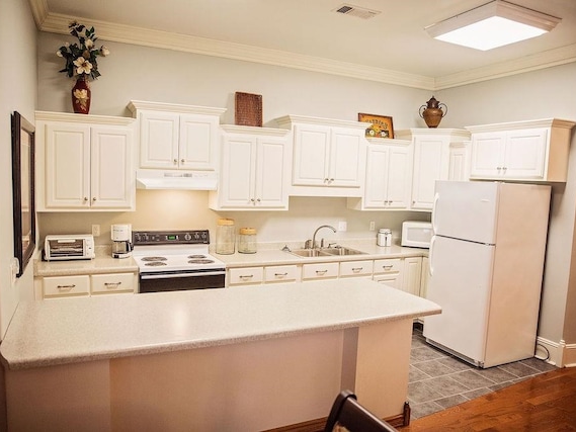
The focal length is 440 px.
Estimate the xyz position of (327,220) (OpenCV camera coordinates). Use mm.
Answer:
(438, 45, 4865)

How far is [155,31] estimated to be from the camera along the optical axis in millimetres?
3810

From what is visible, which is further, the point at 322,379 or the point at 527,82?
the point at 527,82

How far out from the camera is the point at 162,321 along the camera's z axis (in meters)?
2.06

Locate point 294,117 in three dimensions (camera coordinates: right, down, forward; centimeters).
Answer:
(6, -93, 414)

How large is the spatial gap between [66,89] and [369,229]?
135 inches

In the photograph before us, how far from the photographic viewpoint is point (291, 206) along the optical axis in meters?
4.65

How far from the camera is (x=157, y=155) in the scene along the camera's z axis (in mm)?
3633

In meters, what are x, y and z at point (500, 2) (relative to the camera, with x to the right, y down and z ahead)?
(1.39, -1.40, 2.89)

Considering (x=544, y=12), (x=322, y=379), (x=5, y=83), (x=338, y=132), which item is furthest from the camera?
(x=338, y=132)

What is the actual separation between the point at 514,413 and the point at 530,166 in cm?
208

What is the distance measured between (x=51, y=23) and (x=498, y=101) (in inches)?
168

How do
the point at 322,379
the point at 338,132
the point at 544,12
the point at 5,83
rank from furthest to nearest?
the point at 338,132
the point at 544,12
the point at 322,379
the point at 5,83

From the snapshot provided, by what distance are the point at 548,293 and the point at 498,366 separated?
2.77 feet

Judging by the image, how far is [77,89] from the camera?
3.51 metres

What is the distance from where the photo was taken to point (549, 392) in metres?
3.49

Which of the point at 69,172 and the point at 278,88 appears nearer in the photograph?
the point at 69,172

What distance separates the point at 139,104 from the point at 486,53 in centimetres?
319

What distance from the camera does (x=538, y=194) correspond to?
154 inches

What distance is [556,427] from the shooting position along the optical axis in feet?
9.78

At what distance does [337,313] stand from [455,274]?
2.19m

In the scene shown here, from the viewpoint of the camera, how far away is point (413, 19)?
11.0ft

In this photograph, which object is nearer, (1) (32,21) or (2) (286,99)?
(1) (32,21)
